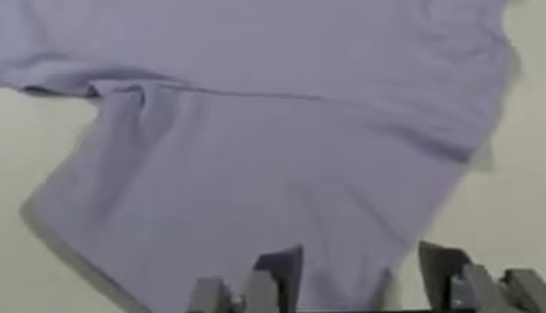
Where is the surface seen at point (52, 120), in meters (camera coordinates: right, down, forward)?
(-0.115, -0.019, 0.332)

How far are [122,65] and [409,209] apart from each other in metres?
0.20

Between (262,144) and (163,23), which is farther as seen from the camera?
(163,23)

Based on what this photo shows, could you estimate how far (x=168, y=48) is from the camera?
39.0 centimetres

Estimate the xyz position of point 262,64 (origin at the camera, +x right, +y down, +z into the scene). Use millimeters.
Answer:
(-5, -59, 376)

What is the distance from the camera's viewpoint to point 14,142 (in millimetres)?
317

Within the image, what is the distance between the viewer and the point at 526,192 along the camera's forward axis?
282 mm

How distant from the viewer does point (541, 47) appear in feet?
1.34

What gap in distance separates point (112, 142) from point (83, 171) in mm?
24

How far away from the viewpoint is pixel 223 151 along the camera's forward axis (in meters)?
0.31

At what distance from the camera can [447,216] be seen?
26.9 cm

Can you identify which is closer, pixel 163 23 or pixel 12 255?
pixel 12 255

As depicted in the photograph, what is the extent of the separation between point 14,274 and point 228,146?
0.374 feet

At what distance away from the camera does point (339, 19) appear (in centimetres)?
42.8

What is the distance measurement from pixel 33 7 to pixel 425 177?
30.0 cm

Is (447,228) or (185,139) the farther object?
(185,139)

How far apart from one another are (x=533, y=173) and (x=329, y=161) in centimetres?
11.3

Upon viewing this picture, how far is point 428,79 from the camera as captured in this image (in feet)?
1.20

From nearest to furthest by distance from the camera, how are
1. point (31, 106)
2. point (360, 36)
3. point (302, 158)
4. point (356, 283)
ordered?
1. point (356, 283)
2. point (302, 158)
3. point (31, 106)
4. point (360, 36)

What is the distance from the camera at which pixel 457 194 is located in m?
0.28

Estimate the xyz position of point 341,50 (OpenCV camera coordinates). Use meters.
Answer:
(0.048, -0.073, 0.393)

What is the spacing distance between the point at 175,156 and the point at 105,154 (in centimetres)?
3.4

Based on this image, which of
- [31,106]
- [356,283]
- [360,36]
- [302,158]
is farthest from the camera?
[360,36]
